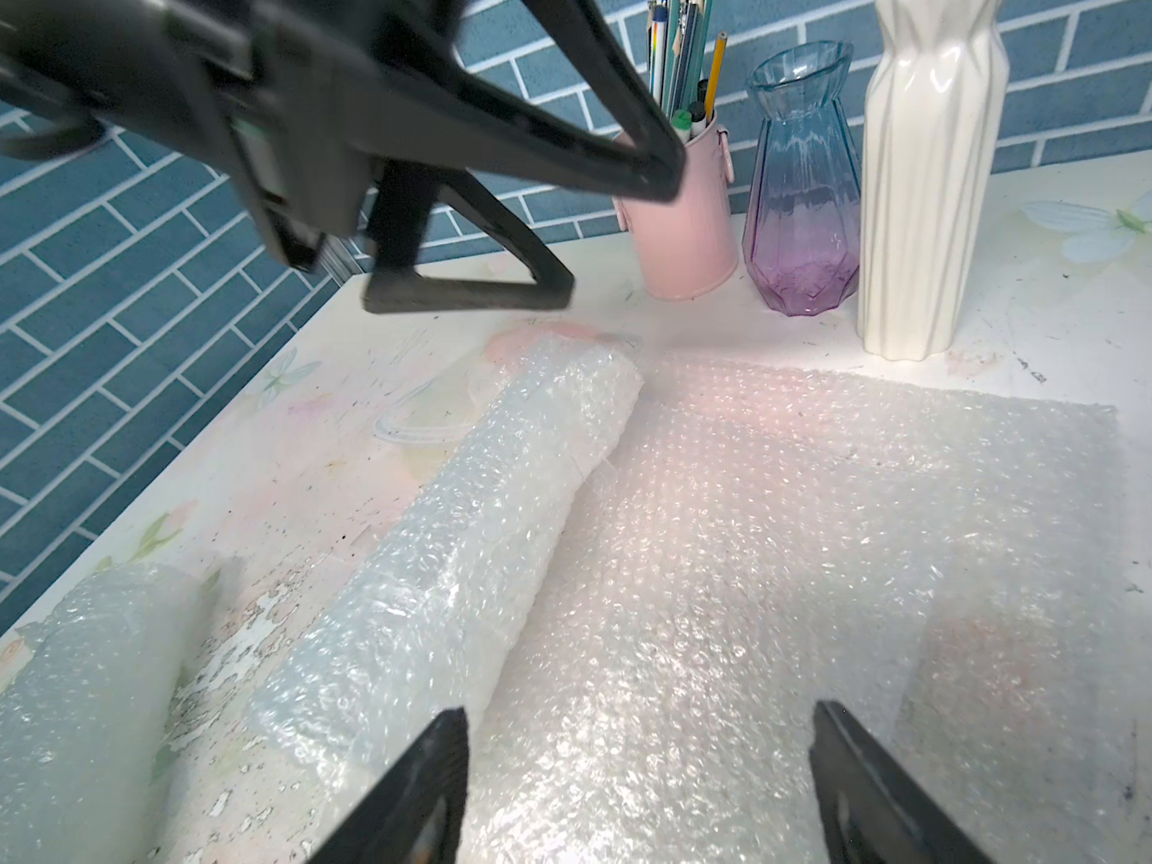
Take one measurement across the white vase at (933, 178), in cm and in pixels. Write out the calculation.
Physical size ≈ 6.1 cm
Endpoints: (863, 171), (987, 184)
Apparent size = sqrt((987 - 863)^2 + (184 - 171)^2) = 125 px
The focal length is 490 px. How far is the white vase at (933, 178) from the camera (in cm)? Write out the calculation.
Depth = focal length * physical size / apparent size = 490 * 6.1 / 125 = 23.9 cm
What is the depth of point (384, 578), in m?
0.228
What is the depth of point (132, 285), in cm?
59.0
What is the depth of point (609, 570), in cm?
29.3
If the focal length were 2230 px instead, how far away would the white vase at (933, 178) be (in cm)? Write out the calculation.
Depth = focal length * physical size / apparent size = 2230 * 6.1 / 125 = 108.8 cm
